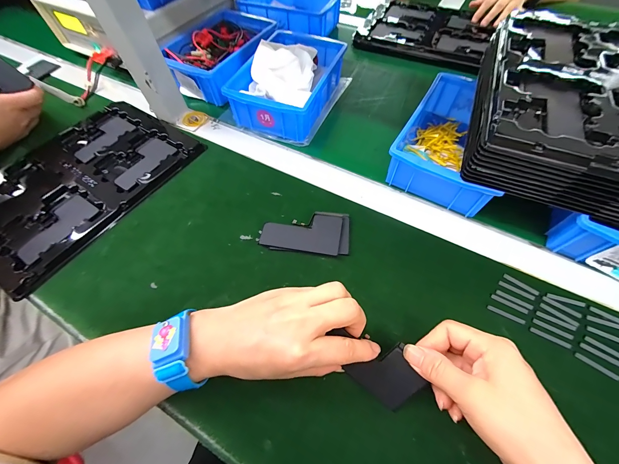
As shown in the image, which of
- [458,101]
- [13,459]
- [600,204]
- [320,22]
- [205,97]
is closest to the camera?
[13,459]

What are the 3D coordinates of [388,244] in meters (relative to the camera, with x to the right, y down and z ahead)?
(0.096, 0.016, 0.323)

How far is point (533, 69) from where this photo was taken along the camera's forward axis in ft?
0.995

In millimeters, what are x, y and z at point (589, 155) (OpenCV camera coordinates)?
(243, -66, 231)

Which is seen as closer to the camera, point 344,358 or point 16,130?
point 344,358

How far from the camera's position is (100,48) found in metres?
0.485

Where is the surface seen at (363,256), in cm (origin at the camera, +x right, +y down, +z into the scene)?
(6.5, 2.9, 31.6)

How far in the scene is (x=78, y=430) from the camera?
8.20 inches

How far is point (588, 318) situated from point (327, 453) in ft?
0.956

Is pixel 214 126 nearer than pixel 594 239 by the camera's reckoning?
No

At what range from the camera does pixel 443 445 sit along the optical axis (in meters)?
0.224

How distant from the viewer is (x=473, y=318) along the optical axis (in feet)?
0.906

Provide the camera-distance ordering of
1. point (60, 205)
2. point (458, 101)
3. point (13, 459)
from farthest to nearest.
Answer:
point (458, 101) > point (60, 205) > point (13, 459)

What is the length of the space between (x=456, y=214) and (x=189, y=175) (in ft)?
1.223

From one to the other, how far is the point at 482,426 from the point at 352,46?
66.0 centimetres

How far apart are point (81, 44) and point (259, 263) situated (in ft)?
2.034

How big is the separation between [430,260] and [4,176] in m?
0.598

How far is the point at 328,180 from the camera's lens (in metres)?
0.377

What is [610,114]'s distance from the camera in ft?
0.851

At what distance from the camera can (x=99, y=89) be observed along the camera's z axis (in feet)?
1.598

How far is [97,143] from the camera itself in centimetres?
40.4

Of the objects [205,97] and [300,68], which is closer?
[300,68]

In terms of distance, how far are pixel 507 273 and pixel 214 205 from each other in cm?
36.5
